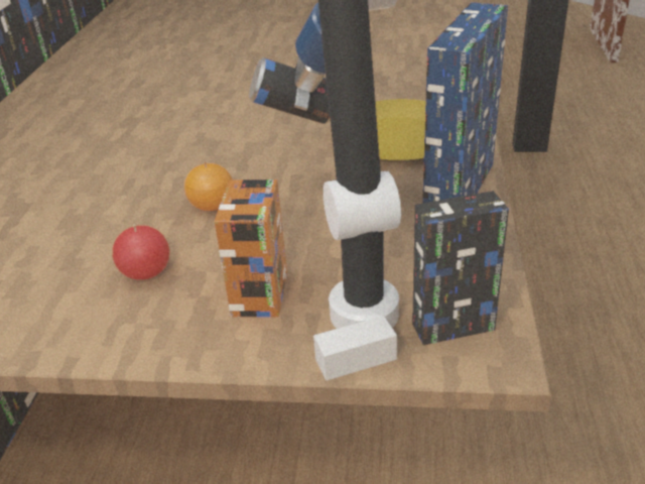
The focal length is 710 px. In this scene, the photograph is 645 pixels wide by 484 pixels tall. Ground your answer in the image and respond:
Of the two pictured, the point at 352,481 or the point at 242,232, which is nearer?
the point at 242,232

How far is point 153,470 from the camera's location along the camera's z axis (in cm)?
147.9

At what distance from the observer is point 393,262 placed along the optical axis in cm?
97.1

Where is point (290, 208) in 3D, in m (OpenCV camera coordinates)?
(-0.049, -0.053, 1.099)

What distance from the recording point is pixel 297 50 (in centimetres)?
93.7

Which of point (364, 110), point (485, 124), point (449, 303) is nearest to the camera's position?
point (364, 110)

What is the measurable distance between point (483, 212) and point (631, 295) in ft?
4.20

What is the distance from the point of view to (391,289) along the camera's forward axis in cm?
86.8

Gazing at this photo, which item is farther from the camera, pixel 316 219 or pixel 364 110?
pixel 316 219

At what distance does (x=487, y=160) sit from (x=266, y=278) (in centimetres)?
45.6

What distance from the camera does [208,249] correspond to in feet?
3.35

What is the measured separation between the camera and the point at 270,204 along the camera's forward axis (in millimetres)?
835

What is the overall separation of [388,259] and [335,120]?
29.7 centimetres

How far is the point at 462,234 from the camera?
753 mm

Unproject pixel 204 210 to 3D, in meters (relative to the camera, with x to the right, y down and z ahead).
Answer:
(-0.183, -0.049, 1.092)

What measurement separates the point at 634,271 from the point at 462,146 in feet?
3.90

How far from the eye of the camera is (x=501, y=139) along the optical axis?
258.3cm
